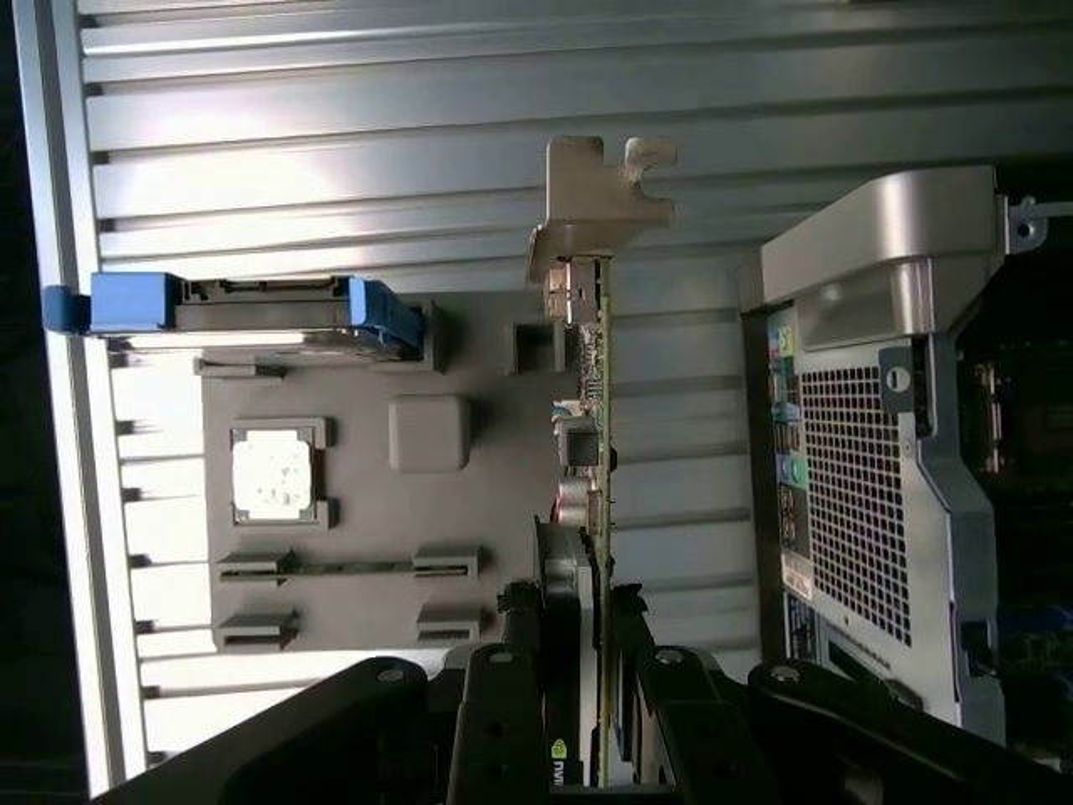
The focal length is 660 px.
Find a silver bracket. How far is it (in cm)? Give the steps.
Location: (590, 202)
Endpoints: (546, 208), (671, 213)
Apparent span = √((671 - 546)² + (213 - 208)²) = 125 px
True span ≈ 2.4 cm
Depth = focal length × true span / apparent span = 660 × 2.4 / 125 = 12.7 cm
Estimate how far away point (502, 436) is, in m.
0.386
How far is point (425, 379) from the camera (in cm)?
38.5
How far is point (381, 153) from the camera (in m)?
0.387
